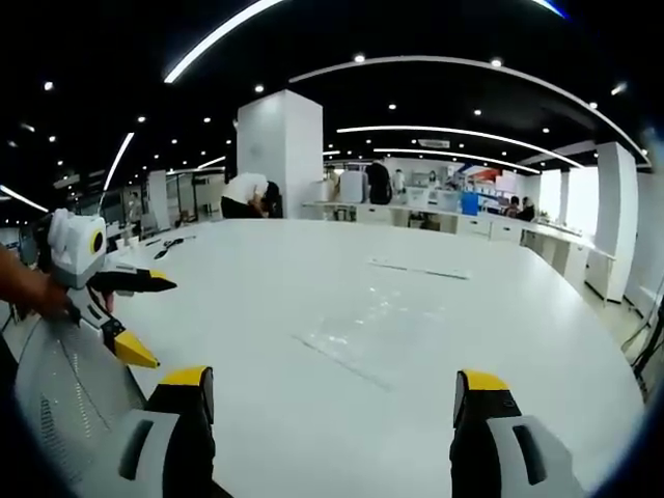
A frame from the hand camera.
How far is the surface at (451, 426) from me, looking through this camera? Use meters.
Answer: Approximately 0.153 meters
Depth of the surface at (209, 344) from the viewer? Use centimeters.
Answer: Approximately 27.8 centimeters
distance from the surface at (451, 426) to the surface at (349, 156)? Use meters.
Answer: Approximately 6.103 meters
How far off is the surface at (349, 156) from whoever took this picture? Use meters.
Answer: Approximately 5.391 meters
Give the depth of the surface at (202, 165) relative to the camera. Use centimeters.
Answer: Approximately 478.4 centimeters
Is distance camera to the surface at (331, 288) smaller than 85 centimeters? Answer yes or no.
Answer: Yes
